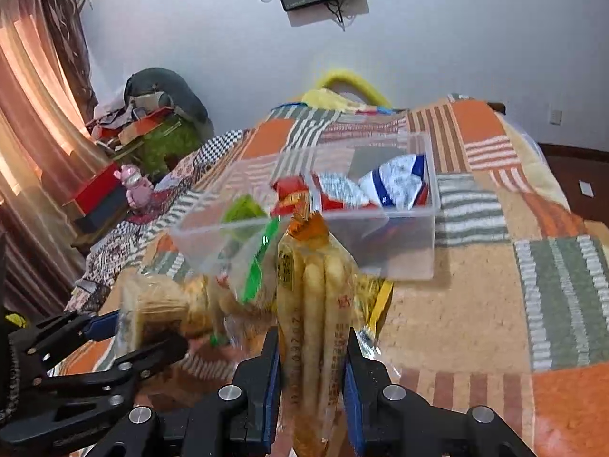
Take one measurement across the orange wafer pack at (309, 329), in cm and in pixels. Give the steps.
True span: about 2.2 cm
Endpoints: (278, 328), (349, 331)
Span in pixels = sqrt((349 - 278)^2 + (331 - 328)^2) = 71 px
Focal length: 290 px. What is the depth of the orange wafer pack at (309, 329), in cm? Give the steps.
Distance = focal length * true span / span in pixels = 290 * 2.2 / 71 = 9.0 cm
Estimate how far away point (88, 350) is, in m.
0.327
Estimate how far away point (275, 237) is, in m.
0.214
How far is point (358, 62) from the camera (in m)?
1.239
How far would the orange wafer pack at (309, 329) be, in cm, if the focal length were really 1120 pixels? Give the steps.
Distance = focal length * true span / span in pixels = 1120 * 2.2 / 71 = 34.7 cm
